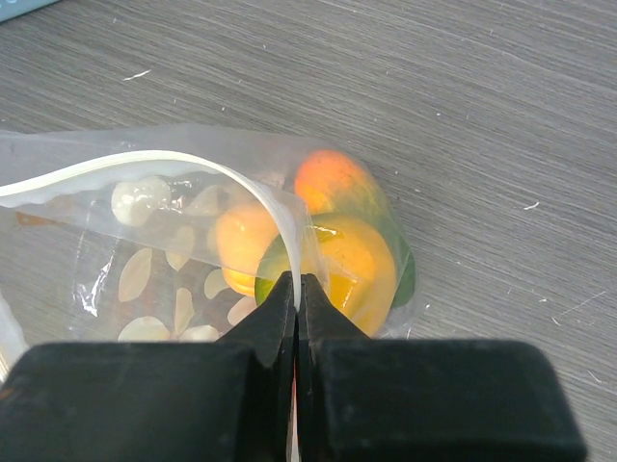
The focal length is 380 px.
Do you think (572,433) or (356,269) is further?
(356,269)

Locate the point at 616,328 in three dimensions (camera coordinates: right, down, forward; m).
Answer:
(0.234, 0.070, 0.280)

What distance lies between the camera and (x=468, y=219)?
294 mm

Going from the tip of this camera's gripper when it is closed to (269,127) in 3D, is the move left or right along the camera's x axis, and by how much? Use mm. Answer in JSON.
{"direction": "left", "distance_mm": 26}

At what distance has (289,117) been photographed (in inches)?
12.25

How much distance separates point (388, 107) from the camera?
12.01 inches

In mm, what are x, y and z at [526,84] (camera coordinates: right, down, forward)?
(177, -120, 297)

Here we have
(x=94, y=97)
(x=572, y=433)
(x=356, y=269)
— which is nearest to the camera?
(x=572, y=433)

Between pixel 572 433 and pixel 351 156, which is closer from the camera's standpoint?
pixel 572 433

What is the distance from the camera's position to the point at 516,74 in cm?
29.9

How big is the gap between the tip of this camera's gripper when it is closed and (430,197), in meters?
0.186

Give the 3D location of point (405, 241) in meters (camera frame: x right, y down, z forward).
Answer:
(0.080, 0.004, 0.297)

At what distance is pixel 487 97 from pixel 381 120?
86mm

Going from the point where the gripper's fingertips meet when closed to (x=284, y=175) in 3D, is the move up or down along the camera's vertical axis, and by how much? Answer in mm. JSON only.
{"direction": "up", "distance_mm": 66}

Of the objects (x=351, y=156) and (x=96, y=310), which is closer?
(x=351, y=156)

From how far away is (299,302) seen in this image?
0.371 ft

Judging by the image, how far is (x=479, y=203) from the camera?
0.966 feet

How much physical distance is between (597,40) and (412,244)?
217 millimetres

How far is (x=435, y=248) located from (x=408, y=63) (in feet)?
0.500

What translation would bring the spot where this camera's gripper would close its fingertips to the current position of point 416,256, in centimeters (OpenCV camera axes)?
(9.1, -0.1, 14.6)

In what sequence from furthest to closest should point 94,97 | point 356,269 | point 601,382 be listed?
point 94,97, point 601,382, point 356,269

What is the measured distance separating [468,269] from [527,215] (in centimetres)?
6.2

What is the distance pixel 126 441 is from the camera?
1.16 inches

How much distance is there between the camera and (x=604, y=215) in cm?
28.6

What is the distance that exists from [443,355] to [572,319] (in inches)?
12.54

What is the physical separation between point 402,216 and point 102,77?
283 millimetres

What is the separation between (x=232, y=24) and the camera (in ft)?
1.052
